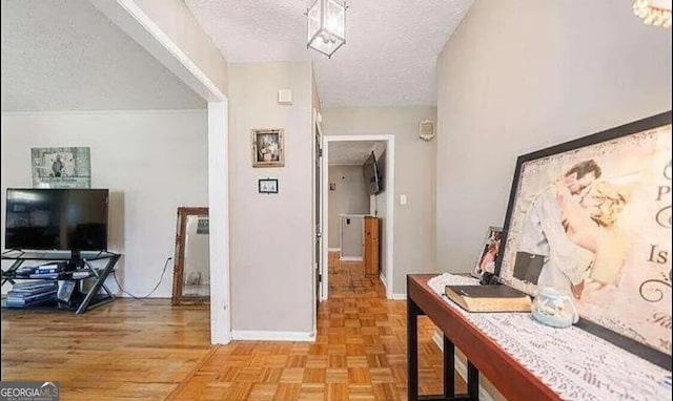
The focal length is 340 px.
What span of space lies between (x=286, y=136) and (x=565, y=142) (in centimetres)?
198

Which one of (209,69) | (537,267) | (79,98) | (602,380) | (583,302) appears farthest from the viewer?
(79,98)

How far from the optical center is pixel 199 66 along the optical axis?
7.03 ft

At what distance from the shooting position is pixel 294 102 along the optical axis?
2.71m

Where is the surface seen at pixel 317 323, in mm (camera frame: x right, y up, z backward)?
(-177, -1125, -3070)

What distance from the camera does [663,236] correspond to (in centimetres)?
61

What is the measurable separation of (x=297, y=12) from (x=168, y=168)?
2629mm

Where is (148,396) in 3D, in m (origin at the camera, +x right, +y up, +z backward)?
(-1.08, -1.12, -1.93)

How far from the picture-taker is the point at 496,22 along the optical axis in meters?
1.70

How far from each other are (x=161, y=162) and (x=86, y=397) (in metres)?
2.59

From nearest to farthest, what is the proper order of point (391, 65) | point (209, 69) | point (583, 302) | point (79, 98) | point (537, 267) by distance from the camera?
point (583, 302) < point (537, 267) < point (209, 69) < point (391, 65) < point (79, 98)

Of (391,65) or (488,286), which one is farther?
(391,65)

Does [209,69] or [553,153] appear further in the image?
[209,69]

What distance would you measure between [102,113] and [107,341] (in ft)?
8.44

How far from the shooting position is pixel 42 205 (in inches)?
131

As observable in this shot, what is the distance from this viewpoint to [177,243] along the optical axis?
3.75 meters

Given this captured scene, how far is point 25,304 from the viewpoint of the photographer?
3.26 m

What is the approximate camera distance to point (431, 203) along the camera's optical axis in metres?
3.90

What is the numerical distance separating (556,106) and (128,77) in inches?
124

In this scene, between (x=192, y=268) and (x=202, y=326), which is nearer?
(x=202, y=326)

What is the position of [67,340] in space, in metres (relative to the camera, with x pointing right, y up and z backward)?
(-2.14, -1.12, -2.68)

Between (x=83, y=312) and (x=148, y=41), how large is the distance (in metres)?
3.00

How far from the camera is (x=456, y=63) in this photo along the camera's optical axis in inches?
89.0
